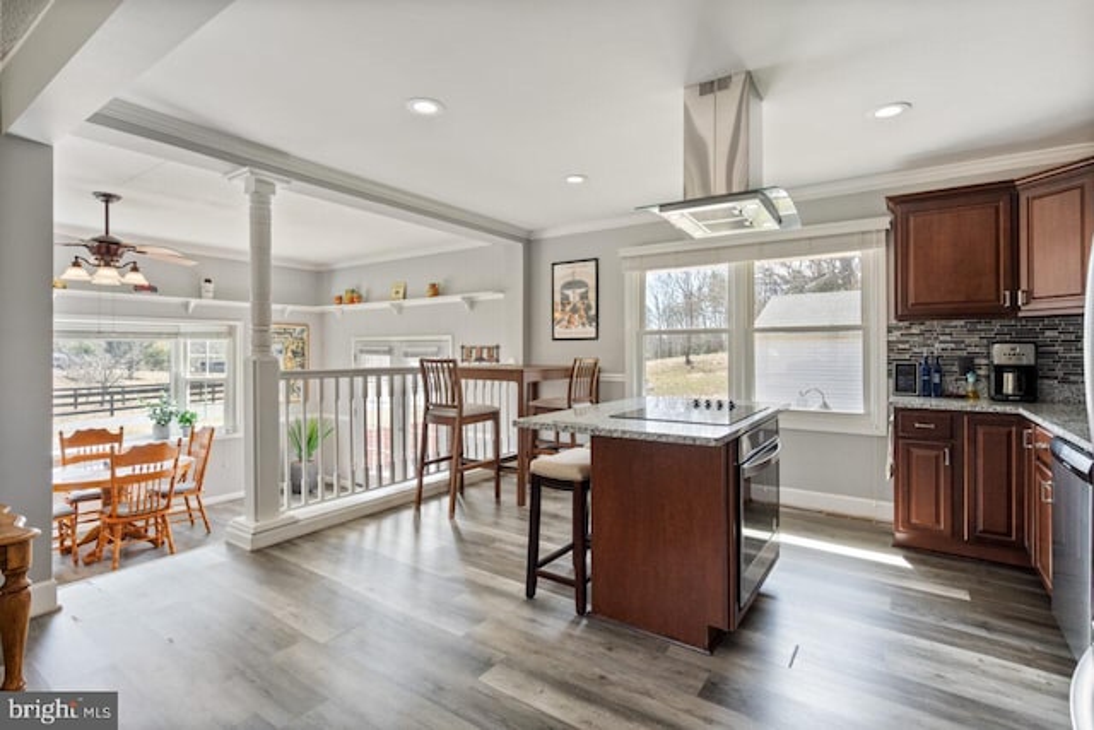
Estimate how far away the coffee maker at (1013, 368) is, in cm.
316.4
